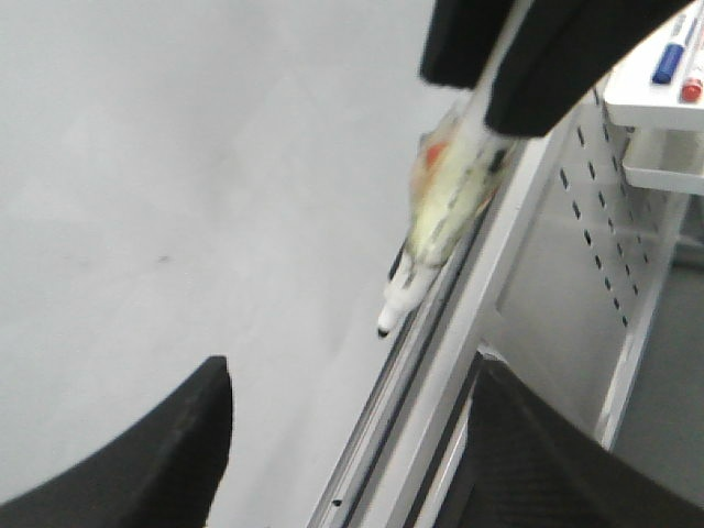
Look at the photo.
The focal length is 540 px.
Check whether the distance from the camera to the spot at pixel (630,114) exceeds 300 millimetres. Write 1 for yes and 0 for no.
1

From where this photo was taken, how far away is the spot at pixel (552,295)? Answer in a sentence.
Along the camera's viewing axis, the spot at pixel (552,295) is 423 millimetres out.

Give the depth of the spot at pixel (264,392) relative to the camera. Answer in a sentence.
From where the picture was taken, the spot at pixel (264,392) is about 207 millimetres away.

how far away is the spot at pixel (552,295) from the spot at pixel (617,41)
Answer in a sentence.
In the real scene, the spot at pixel (617,41) and the spot at pixel (552,295) are separated by 337 millimetres, point to point.

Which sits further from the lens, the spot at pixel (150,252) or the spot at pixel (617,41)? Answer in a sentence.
When the spot at pixel (617,41) and the spot at pixel (150,252) are compared by camera distance, the farther is the spot at pixel (150,252).

